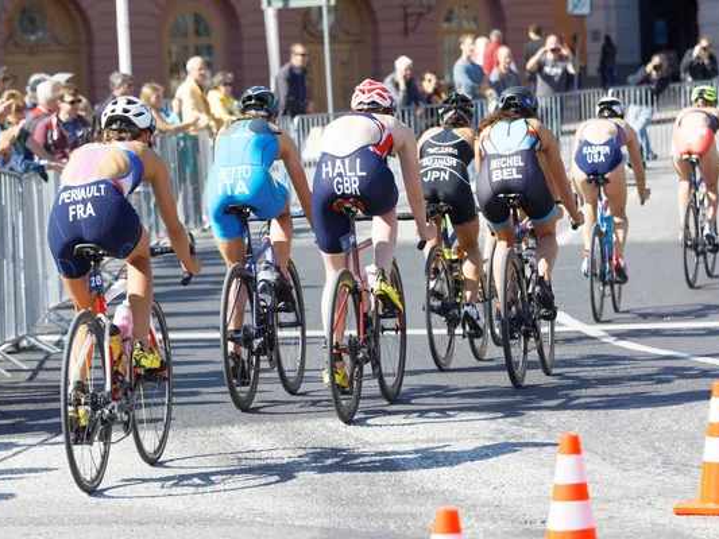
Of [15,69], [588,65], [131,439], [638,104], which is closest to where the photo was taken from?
[131,439]

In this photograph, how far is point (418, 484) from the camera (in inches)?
323

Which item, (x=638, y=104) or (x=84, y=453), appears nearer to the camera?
(x=84, y=453)

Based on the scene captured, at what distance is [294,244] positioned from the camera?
20.3 m

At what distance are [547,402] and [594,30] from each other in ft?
135

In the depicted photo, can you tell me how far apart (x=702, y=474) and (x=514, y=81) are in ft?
73.6

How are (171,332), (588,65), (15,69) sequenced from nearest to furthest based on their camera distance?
(171,332) → (15,69) → (588,65)

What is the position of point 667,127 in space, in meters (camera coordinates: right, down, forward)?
(4.72, -2.18, 29.01)

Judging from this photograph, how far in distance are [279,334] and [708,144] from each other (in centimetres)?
635

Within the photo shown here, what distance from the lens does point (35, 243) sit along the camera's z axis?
44.2 feet

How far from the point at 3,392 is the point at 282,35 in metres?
30.0

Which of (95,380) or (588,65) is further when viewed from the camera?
(588,65)

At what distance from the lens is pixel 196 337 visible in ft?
44.6

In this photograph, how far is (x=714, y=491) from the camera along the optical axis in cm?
741

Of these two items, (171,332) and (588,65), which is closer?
(171,332)

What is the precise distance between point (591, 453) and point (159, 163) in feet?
7.94

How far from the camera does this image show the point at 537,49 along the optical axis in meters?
30.7

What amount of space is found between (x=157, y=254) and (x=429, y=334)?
2.96m

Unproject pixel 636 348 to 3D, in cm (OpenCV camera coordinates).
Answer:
(180, 51, 1233)

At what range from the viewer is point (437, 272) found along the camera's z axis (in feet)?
38.1

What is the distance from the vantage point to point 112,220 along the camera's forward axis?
8.45 metres

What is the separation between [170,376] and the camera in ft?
30.1

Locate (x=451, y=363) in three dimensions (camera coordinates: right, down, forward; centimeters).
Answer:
(57, 58, 1175)
